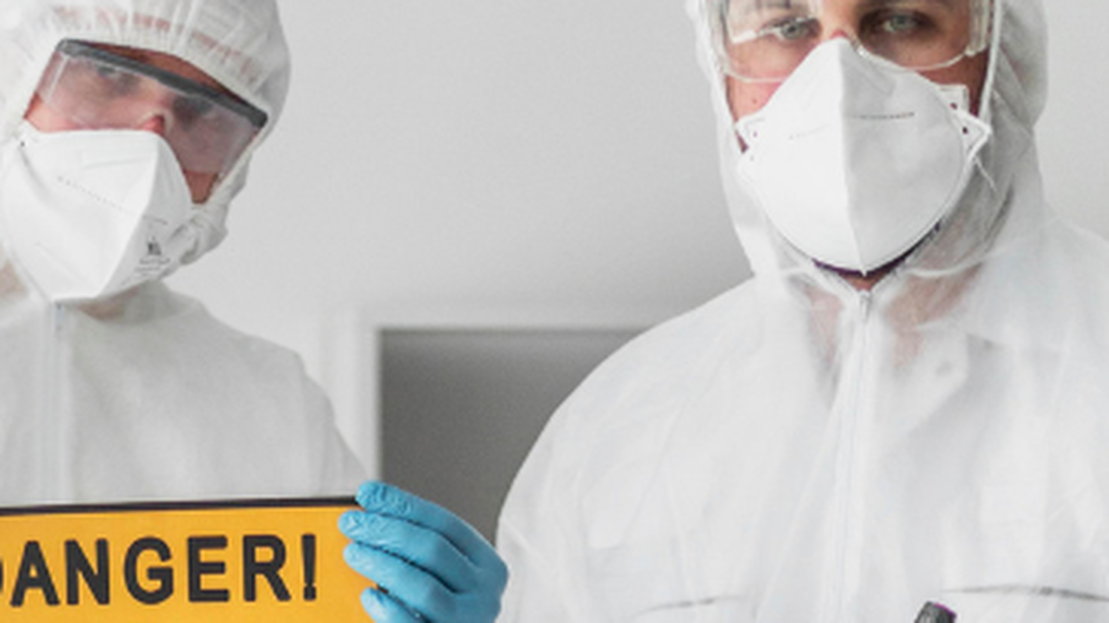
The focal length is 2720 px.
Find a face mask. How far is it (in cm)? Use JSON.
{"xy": [858, 156], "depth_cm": 160.7}
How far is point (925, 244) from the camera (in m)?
1.662
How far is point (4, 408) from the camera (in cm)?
174.7
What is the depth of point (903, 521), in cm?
163.8
